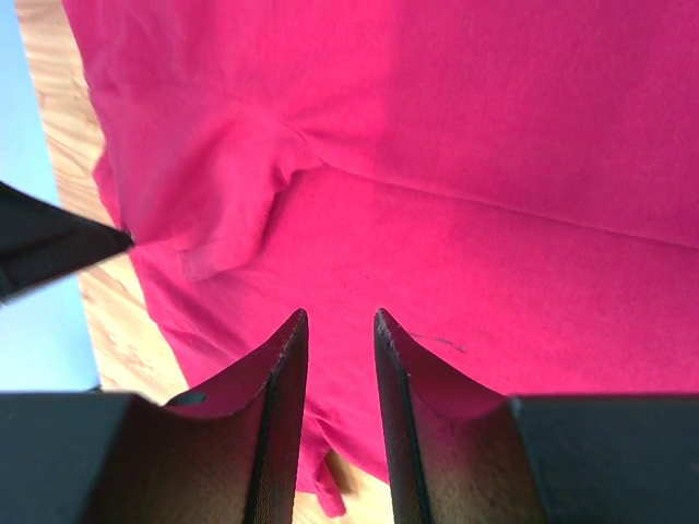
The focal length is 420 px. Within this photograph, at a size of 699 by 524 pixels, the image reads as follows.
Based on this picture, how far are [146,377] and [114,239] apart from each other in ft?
0.82

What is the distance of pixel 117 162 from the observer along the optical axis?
1.051 feet

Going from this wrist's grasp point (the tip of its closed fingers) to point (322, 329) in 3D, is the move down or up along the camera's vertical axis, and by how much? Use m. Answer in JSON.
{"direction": "down", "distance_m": 0.023}

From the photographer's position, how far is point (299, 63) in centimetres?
20.8

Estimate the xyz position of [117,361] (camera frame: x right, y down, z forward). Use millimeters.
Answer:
(-278, 124, 513)

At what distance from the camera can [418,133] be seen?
183 millimetres

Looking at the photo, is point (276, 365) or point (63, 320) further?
point (63, 320)

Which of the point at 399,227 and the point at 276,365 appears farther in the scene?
the point at 399,227

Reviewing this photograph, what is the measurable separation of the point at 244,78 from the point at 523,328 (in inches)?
7.64

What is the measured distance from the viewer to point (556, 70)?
0.481 feet

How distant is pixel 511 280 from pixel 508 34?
0.10m

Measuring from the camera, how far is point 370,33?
0.597 feet

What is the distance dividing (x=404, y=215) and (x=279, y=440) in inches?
5.66

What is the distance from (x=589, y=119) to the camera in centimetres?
14.5

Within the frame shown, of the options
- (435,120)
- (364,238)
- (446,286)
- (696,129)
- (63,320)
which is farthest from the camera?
(63,320)

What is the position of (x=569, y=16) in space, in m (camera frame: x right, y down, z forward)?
(0.075, -0.081, 0.140)

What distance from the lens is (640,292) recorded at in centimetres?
15.5

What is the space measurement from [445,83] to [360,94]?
0.04 m

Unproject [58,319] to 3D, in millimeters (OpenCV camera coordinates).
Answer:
(-373, 77, 544)

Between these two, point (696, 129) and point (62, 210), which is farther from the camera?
point (62, 210)

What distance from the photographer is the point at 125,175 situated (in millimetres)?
314

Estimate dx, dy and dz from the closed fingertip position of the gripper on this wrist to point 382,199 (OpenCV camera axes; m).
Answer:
(0.020, -0.050, 0.060)

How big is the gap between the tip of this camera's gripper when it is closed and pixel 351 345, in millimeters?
111

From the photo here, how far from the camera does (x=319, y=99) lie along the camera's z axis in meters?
0.21

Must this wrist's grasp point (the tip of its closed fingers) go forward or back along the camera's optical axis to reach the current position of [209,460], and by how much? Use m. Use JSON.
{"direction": "back", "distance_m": 0.099}

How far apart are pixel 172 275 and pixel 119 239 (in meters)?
0.09

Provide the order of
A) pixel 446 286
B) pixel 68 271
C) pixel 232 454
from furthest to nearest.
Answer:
1. pixel 68 271
2. pixel 446 286
3. pixel 232 454
